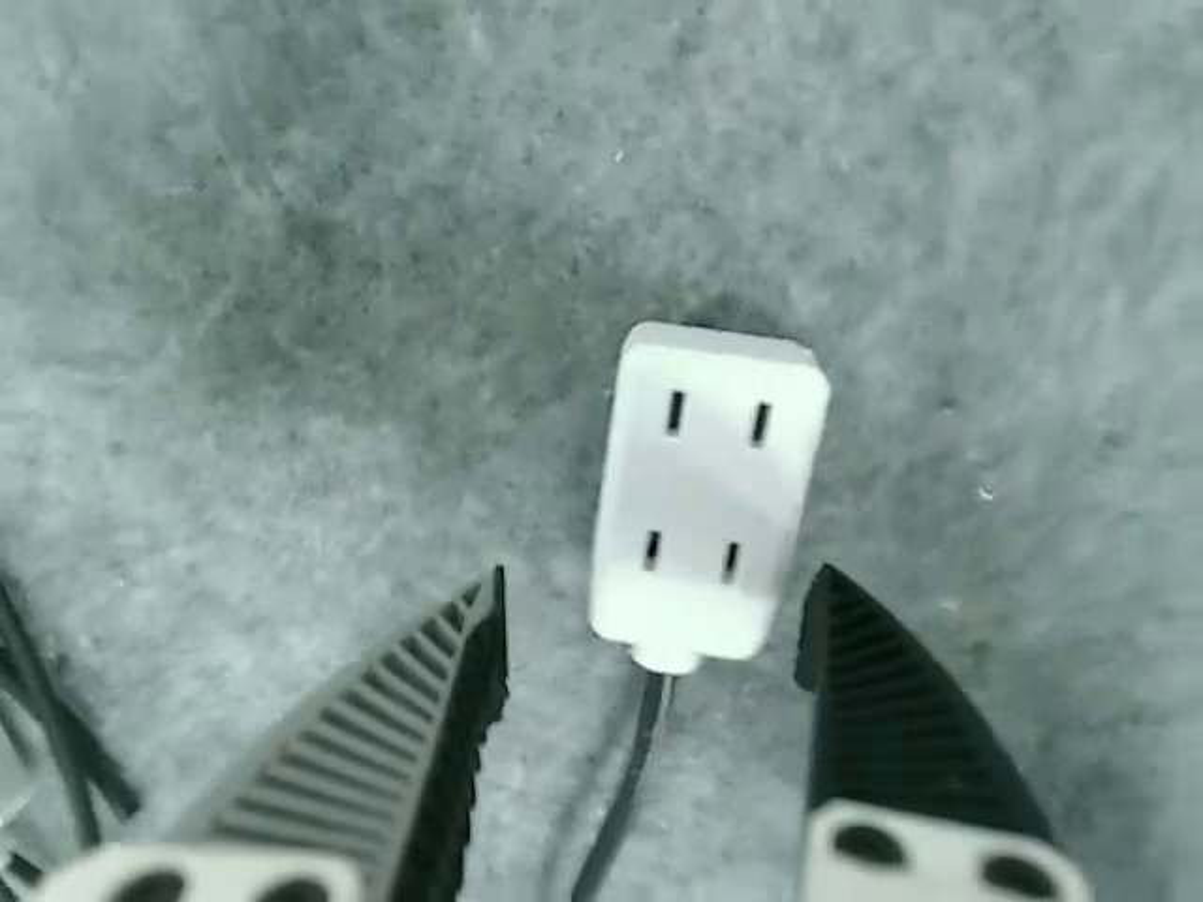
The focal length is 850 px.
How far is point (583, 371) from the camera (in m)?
0.130
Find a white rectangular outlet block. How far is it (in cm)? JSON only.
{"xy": [705, 497], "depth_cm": 12.0}
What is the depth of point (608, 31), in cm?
11.4
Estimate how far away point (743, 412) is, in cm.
11.6
